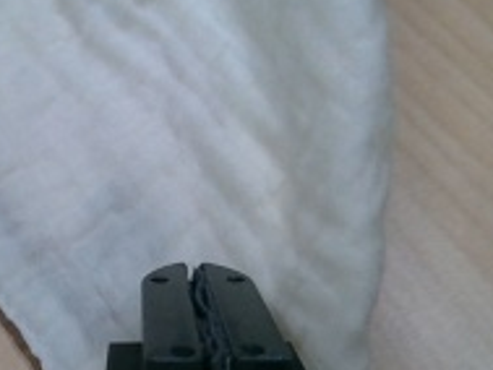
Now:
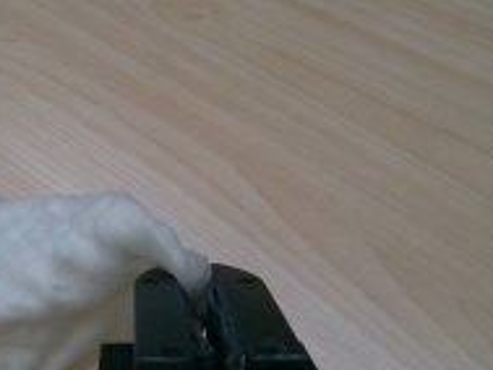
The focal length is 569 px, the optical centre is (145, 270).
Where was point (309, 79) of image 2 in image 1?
out of view
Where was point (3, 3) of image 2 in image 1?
out of view
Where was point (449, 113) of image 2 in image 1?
out of view
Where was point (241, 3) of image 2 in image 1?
out of view
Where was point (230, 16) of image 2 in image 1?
out of view
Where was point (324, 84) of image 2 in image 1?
out of view
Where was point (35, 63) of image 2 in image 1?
out of view
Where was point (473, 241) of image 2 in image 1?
out of view
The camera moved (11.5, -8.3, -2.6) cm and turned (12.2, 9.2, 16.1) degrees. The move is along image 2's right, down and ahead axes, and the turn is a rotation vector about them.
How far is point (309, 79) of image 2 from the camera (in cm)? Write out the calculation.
In image 1: out of view, so can't triangulate
Depth ≈ 24.4 cm
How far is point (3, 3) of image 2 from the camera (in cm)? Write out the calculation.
In image 1: out of view, so can't triangulate
Depth ≈ 28.9 cm
